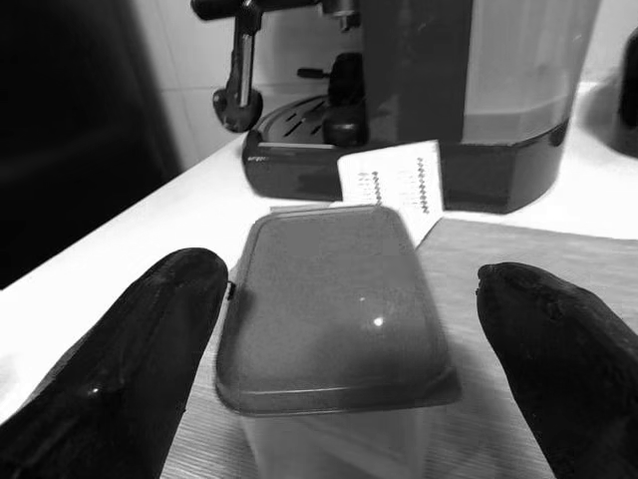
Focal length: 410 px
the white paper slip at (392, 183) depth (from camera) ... 0.282 m
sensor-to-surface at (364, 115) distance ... 0.305 m
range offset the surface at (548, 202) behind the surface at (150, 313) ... 0.220 m
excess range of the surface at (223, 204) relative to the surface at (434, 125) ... 0.079 m
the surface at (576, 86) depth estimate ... 0.270 m
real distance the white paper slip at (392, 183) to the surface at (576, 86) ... 0.137 m
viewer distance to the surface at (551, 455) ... 0.074 m
